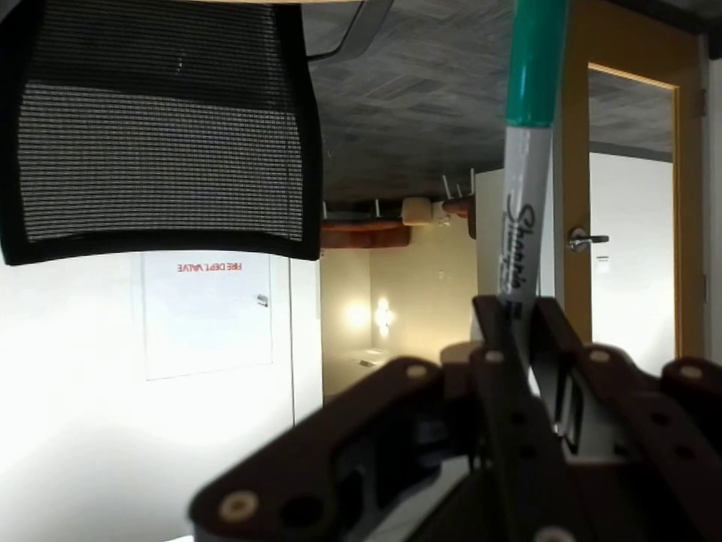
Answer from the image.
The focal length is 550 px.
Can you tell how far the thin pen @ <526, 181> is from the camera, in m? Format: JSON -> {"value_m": 0.140}
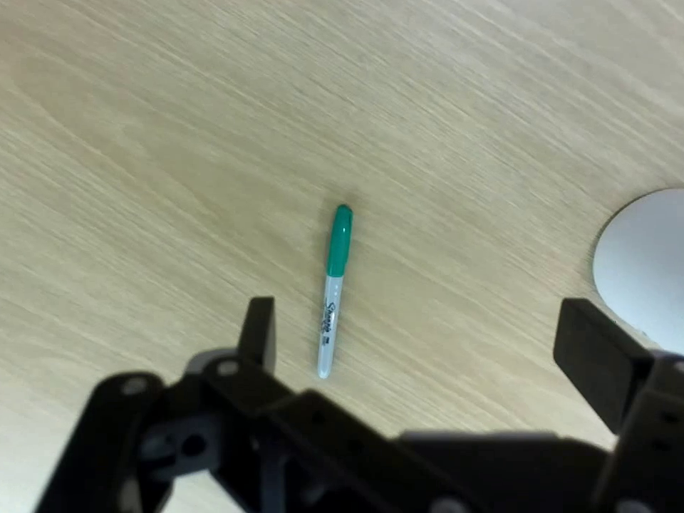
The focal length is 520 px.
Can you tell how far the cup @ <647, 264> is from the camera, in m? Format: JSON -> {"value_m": 0.312}
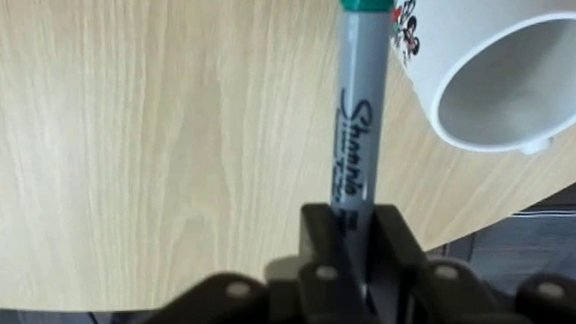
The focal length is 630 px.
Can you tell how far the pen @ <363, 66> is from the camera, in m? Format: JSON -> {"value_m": 0.146}
